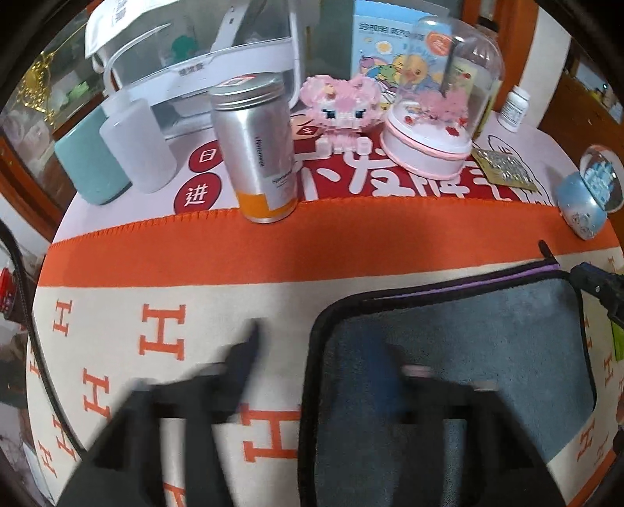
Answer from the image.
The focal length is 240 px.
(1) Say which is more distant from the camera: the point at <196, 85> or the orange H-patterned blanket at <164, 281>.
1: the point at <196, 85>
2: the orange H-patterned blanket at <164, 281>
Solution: 1
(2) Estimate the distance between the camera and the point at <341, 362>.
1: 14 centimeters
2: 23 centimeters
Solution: 1
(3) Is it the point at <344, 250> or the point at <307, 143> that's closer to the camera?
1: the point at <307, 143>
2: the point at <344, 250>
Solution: 2
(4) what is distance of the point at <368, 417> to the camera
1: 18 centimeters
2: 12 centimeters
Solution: 2
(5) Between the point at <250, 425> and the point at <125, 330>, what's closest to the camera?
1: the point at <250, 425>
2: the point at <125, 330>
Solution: 1
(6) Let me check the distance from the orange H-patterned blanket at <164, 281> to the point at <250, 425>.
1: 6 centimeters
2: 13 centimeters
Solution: 2
